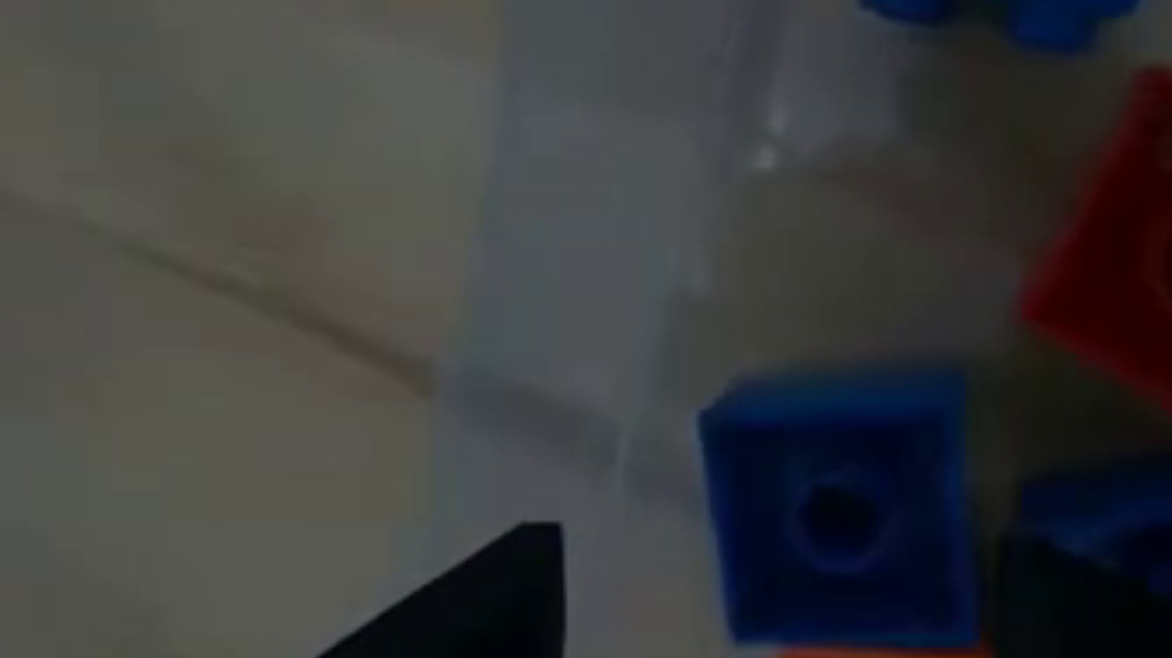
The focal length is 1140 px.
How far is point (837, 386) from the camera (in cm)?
15.0
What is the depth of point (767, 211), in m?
0.163
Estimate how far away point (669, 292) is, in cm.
17.0
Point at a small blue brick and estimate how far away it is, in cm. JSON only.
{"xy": [830, 449], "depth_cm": 13.9}
